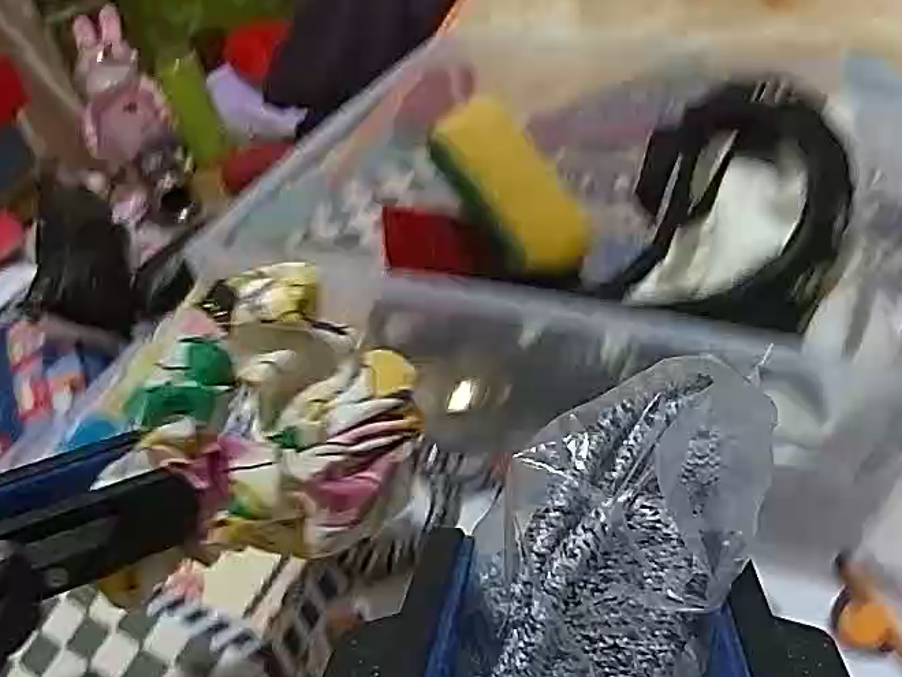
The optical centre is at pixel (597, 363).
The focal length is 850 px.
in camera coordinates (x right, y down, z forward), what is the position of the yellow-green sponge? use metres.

[-0.026, -0.060, 0.276]

